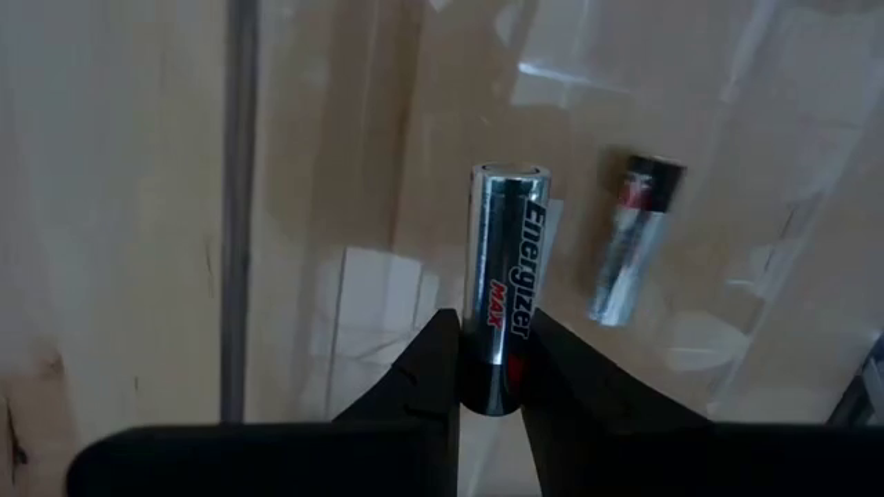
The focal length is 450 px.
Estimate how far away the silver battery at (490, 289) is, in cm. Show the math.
Real size ≈ 1.3 cm
Endpoints: (465, 288), (534, 293)
Apparent size = √((534 − 465)² + (293 − 288)²) = 69 px
Depth = focal length × real size / apparent size = 450 × 1.3 / 69 = 8.5 cm
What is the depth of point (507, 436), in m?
0.173
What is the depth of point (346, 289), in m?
0.137
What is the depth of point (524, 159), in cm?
13.0
